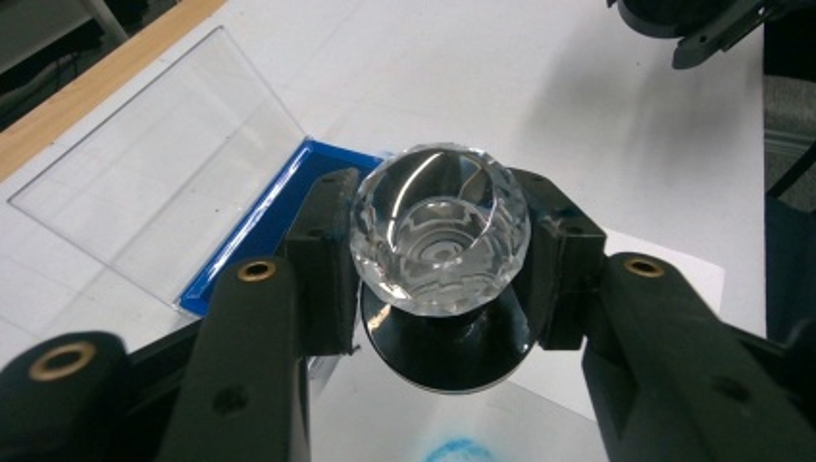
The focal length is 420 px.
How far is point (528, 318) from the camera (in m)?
0.098
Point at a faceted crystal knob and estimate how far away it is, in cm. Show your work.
Pixel: (439, 222)
Endpoints: (351, 231), (530, 231)
Span in pixels = 530 - 351 = 179 px
Physical span ≈ 3.9 cm
Distance = focal length · physical span / span in pixels = 420 · 3.9 / 179 = 9.2 cm
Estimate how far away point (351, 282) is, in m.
0.091
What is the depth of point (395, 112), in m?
0.315
